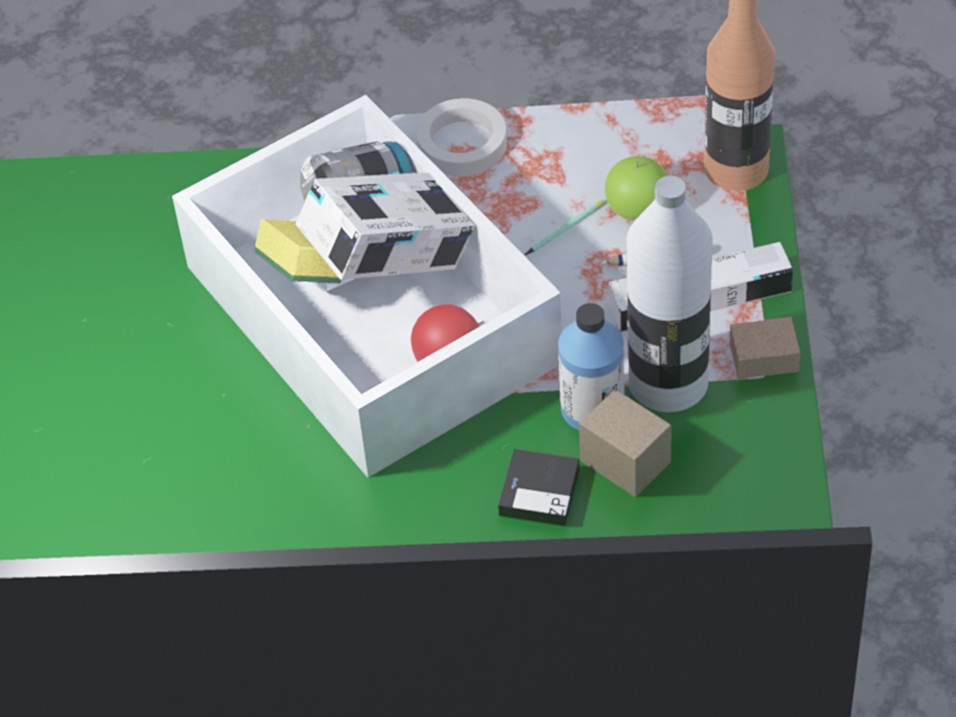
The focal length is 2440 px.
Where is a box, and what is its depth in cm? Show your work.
Pixel: (764, 347)
Opposite edges: (731, 351), (797, 344)
Size in the image = sqrt((797 - 731)^2 + (351 - 344)^2) = 66 px
Real size ≈ 7.3 cm
Distance = focal length * real size / size in the image = 2440 * 7.3 / 66 = 269.9 cm
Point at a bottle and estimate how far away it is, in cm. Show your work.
Pixel: (589, 363)
Opposite edges: (560, 367), (623, 365)
Size in the image = sqrt((623 - 560)^2 + (367 - 365)^2) = 63 px
Real size ≈ 6.7 cm
Distance = focal length * real size / size in the image = 2440 * 6.7 / 63 = 259.5 cm
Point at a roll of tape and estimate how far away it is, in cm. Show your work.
Pixel: (459, 114)
Opposite edges: (417, 137), (505, 137)
Size in the image = 505 - 417 = 88 px
Real size ≈ 10.5 cm
Distance = focal length * real size / size in the image = 2440 * 10.5 / 88 = 291.1 cm
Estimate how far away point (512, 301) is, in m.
2.713
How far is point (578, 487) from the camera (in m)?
2.603
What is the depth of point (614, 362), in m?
2.571
